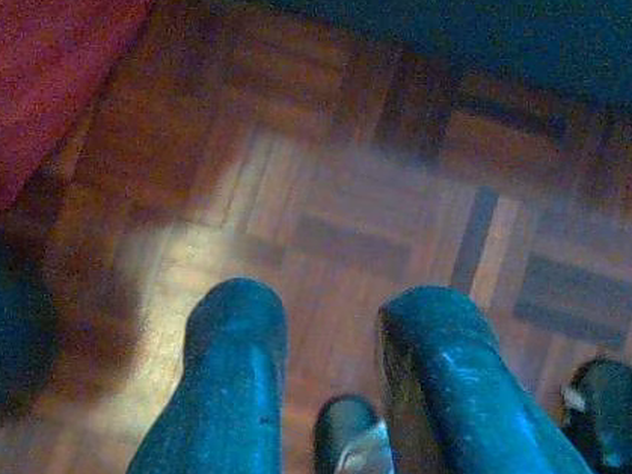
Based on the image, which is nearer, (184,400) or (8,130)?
(184,400)

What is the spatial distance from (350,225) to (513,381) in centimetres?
59.0

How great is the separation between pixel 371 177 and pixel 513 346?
23.4 cm

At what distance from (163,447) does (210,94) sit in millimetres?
637

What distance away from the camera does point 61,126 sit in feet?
1.983

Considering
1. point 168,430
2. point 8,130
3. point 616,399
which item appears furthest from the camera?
point 616,399

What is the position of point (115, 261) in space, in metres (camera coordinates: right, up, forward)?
(-0.217, -0.028, 0.653)

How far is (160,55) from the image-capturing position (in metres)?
0.668

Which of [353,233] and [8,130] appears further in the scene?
[353,233]

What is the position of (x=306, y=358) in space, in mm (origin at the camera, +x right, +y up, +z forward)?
(-10, -129, 636)

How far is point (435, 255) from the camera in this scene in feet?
2.165

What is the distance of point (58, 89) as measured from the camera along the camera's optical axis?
0.573 metres

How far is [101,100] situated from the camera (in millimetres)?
662

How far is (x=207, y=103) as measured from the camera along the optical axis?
26.19 inches

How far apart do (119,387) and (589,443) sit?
48.1 cm

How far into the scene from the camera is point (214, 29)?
670 mm

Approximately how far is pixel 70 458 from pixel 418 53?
1.895ft

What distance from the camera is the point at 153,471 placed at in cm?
5.9

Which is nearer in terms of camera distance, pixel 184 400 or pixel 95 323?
pixel 184 400

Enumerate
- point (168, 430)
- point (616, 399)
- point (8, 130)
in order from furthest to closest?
point (616, 399), point (8, 130), point (168, 430)

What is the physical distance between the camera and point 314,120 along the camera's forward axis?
0.664 meters

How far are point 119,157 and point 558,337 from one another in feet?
1.663

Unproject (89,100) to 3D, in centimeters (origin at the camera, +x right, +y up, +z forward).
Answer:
(-24.1, 14.5, 65.2)
